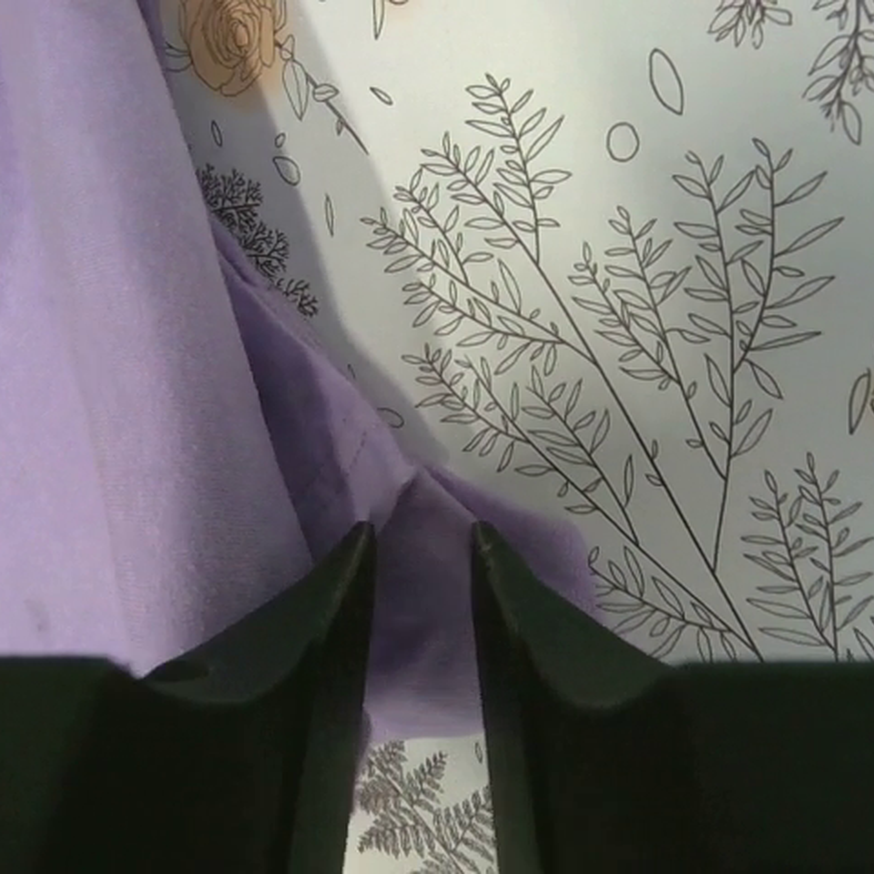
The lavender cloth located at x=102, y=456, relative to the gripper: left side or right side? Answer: I'm going with left.
